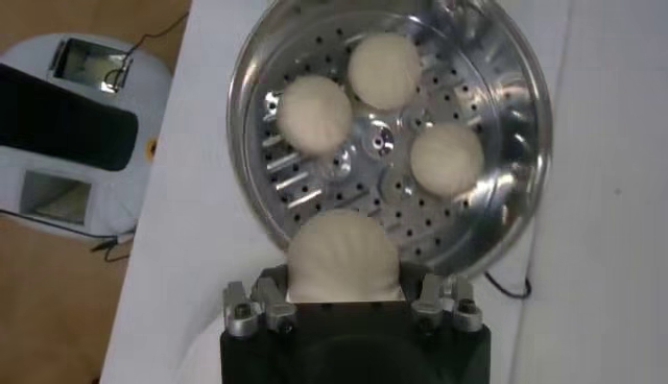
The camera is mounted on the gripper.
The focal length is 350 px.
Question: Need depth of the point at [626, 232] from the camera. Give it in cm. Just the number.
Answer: 55.8

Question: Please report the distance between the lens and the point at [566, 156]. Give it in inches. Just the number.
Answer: 22.0

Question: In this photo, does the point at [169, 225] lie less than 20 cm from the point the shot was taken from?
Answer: nope

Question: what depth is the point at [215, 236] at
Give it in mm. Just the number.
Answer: 495

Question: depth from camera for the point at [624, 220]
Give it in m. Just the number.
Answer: 0.557

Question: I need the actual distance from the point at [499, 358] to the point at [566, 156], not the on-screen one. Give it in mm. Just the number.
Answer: 344

